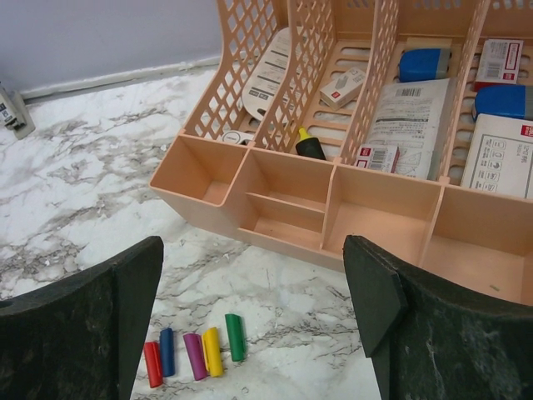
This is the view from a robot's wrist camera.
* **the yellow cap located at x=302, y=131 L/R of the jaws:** Right.
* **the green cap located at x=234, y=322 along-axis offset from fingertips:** 0.026 meters.
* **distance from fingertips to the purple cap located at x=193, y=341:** 0.203 meters.
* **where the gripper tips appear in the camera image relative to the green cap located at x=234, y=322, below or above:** Above.
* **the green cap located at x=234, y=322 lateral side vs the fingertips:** Left.
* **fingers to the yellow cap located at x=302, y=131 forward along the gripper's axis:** 0.223 meters.
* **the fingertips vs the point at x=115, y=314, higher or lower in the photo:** Higher.
